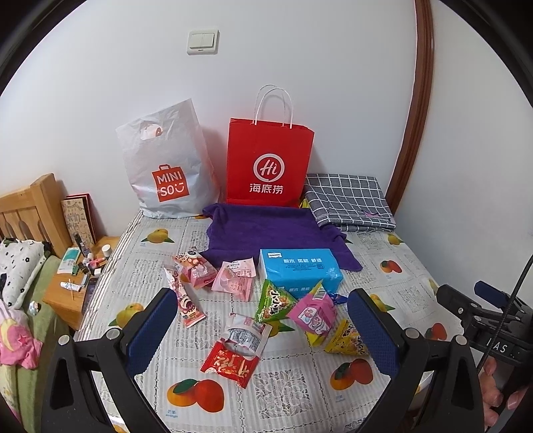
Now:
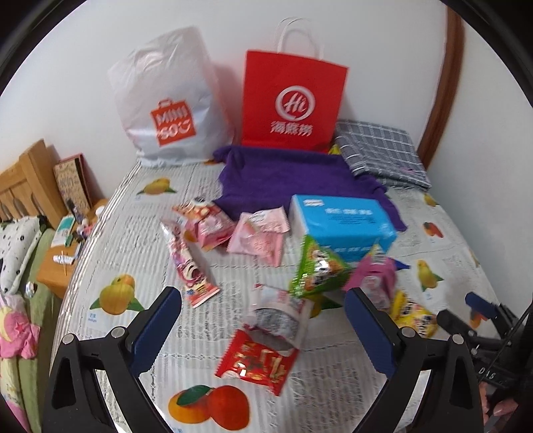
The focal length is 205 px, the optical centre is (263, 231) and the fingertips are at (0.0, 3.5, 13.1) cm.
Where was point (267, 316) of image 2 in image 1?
[236, 333]
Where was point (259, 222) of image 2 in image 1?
[235, 269]
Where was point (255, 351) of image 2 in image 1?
[228, 355]
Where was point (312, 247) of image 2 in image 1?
[269, 288]
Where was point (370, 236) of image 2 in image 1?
[317, 278]
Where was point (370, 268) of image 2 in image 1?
[310, 302]
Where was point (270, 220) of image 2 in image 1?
[243, 268]
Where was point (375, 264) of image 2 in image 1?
[315, 299]
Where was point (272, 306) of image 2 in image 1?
[240, 326]
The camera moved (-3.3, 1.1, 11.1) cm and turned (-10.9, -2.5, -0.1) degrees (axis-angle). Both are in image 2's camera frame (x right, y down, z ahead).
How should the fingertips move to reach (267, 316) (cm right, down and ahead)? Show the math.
In image 1: (236, 333)
Lens distortion: too large to triangulate
Estimated depth ≈ 20.0 cm
Right of the camera ≈ 0.4 cm
Down from the camera ≈ 8.8 cm
From the fingertips = (right, down, depth) − fingertips = (0.4, 8.8, 20.0) − (0.0, 3.5, 13.1) = (0.4, 5.3, 6.9) cm
Between the fingers? no
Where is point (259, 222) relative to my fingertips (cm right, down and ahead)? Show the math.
In image 1: (235, 269)
Lens distortion: small
With the camera's turn undone = (235, 269) rotated by (10.9, 2.5, 0.1) degrees = (244, 229)
Shift in x = 244 − 259 = -15 px
Pixels from centre = 244 − 263 = -19 px
Depth = (focal length × move right − pixels from centre × move ahead) / shift = (205 × (-3.3) − (-19) × 11.1) / (-15) = (-676.5 − (-210.9)) / (-15) = -465.6 / (-15) = 31.0 cm
Right of the camera = (x − centre x) × depth / focal length = (259 − 263) × 31.0 / 205 = -0.6 cm
Down from the camera = (y − centre y) × depth / focal length = (222 − 231) × 31.0 / 205 = -1.4 cm
From the fingertips = (right, down, depth) − fingertips = (-0.6, -1.4, 31.0) − (0.0, 3.5, 13.1) = (-0.6, -4.9, 17.9) cm
Between the fingers? no
